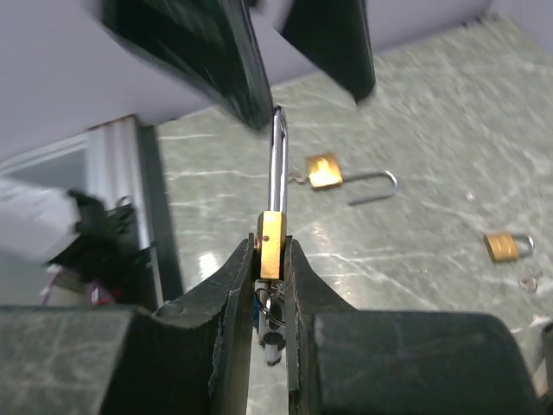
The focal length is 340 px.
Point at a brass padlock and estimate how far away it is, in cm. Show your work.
Pixel: (502, 245)
Endpoints: (508, 233), (510, 260)
Size in the image = √((510 − 508)² + (260 − 233)²) = 27 px
True size ≈ 3.6 cm
Depth = focal length × true size / size in the image = 340 × 3.6 / 27 = 45.3 cm
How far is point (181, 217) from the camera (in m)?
0.53
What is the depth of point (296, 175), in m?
0.54
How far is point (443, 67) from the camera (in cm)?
61.0
